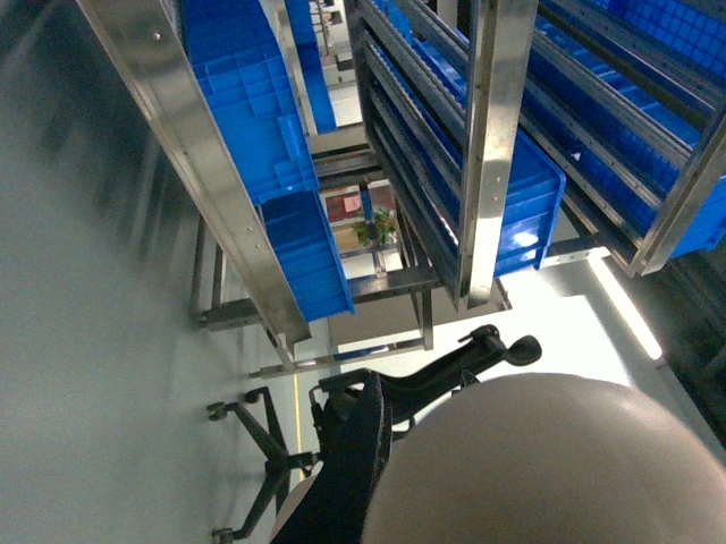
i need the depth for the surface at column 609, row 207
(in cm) 151cm
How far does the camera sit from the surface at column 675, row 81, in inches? 44in
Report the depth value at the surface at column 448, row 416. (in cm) 8cm
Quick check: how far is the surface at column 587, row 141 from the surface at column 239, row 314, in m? 1.29m
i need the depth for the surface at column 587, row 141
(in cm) 152cm
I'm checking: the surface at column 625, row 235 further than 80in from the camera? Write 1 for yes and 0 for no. 0
